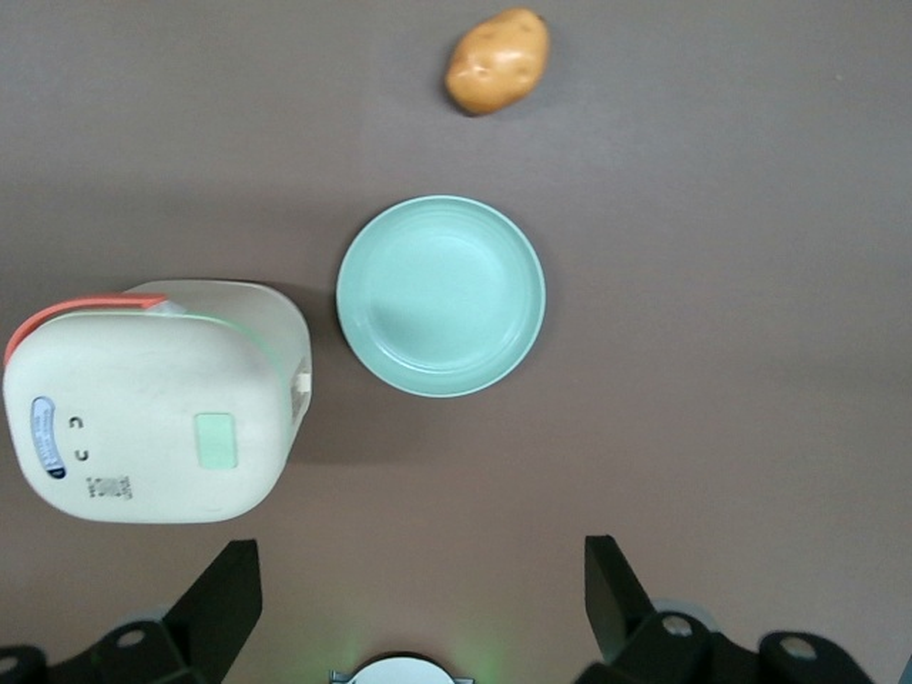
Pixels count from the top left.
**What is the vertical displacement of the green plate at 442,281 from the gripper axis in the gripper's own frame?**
A correction of 6.4 cm up.

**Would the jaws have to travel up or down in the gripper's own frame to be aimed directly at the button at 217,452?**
It's down.

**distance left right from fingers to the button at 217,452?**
My estimate is 16.6 cm left.

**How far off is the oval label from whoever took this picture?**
It's roughly 37.1 cm from the lens.

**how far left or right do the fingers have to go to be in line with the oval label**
It's 27.7 cm left.

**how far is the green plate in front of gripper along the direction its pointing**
That'd be 39.9 cm.

